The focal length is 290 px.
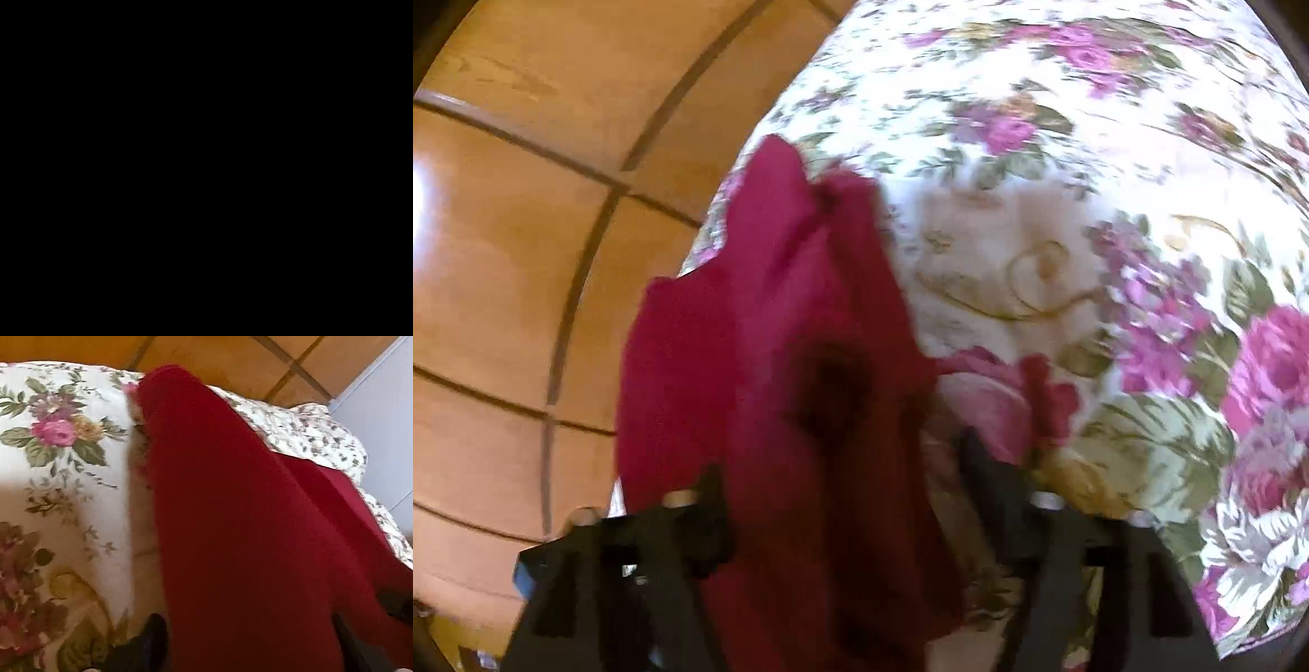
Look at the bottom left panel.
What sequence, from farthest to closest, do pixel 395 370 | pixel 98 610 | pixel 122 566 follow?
pixel 395 370 > pixel 122 566 > pixel 98 610

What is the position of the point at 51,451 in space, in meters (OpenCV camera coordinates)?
(-0.088, -0.032, 0.145)

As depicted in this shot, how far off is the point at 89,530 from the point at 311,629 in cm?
10.6

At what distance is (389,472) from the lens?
2.704ft

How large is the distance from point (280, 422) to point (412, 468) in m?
0.571

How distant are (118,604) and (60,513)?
0.171 feet

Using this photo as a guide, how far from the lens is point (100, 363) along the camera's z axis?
1.073 ft

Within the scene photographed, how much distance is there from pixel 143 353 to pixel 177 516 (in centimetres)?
33.5

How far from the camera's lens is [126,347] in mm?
332

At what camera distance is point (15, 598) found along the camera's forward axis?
85mm

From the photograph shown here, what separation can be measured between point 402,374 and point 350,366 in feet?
0.712

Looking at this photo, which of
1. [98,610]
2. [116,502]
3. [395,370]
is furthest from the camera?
[395,370]

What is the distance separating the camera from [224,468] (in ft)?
0.397

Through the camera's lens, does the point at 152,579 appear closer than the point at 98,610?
No

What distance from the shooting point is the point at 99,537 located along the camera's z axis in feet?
0.425

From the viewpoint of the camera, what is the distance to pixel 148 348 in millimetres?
355

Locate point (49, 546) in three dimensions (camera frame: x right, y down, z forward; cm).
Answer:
(-6.8, 1.5, 10.9)

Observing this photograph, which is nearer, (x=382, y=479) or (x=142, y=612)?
(x=142, y=612)

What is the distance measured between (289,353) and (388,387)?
506 mm

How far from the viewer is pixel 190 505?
11.4cm

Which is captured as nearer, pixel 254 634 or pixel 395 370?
pixel 254 634

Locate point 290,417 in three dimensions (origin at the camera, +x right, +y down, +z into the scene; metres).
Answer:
(0.189, -0.207, 0.635)

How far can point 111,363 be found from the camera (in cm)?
33.9
